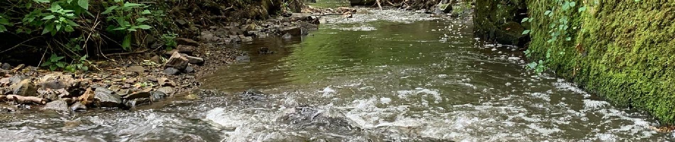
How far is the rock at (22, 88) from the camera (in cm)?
444.9
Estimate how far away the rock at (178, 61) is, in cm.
647.3
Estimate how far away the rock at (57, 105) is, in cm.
423.4
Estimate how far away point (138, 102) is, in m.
4.695
